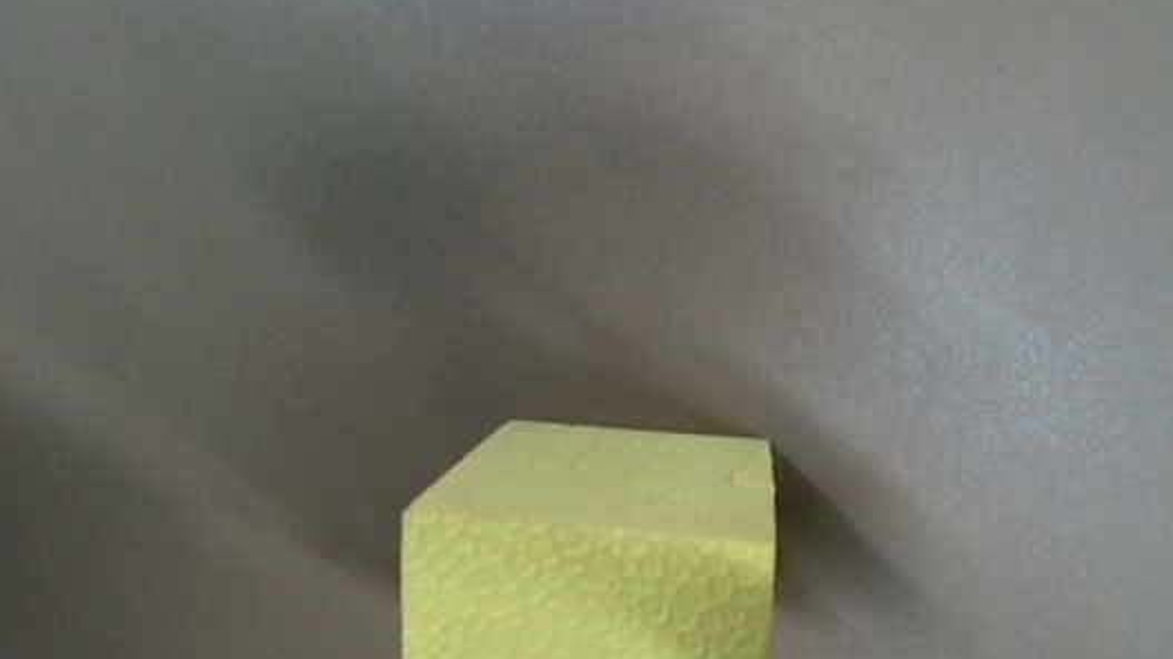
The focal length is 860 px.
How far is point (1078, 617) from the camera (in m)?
0.194
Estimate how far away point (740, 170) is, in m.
0.182
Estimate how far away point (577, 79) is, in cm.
18.1
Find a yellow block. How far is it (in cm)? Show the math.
Pixel: (588, 568)
Edge pixels: (404, 631), (763, 658)
Apparent size = √((763 - 404)² + (658 - 631)²) = 360 px
Physical size ≈ 5.6 cm
Distance = focal length × physical size / apparent size = 860 × 5.6 / 360 = 13.4 cm
